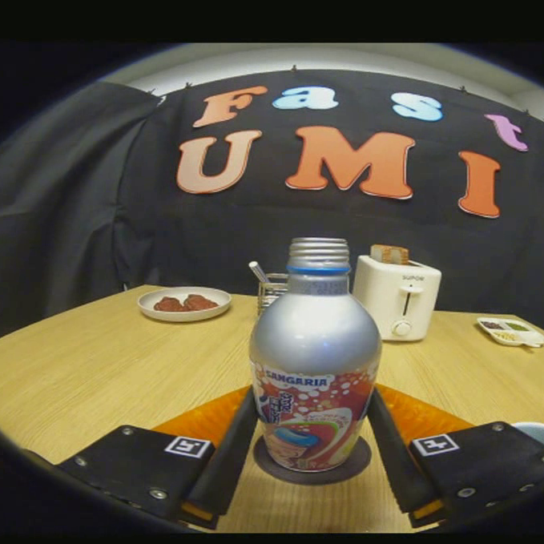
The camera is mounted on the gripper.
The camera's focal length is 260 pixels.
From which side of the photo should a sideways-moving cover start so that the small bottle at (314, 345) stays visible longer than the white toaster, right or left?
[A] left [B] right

[B] right

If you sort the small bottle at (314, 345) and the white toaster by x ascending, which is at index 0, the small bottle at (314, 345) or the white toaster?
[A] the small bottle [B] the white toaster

[A] the small bottle

